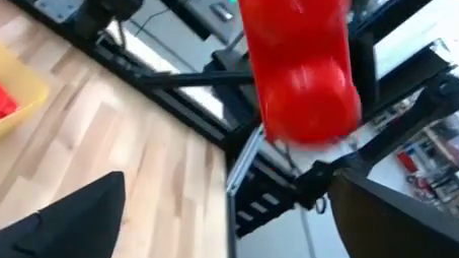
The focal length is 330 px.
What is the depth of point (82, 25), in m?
0.547
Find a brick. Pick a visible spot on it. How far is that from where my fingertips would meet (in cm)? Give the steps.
Where the fingertips would meet: pixel (227, 183), depth ≈ 11.0 cm
Brick: pixel (296, 42), depth ≈ 8.5 cm
Forward = object depth − fingertip depth = 8.5 − 11.0 = -2.5 cm
Right of the fingertips ≈ 1.6 cm
Down from the fingertips ≈ -4.1 cm
Distance = √(forward² + right² + down²) = √((-2.5)² + 1.6² + (-4.1)²) = 5.1 cm
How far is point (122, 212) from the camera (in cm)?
10.3
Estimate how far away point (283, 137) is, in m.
0.095
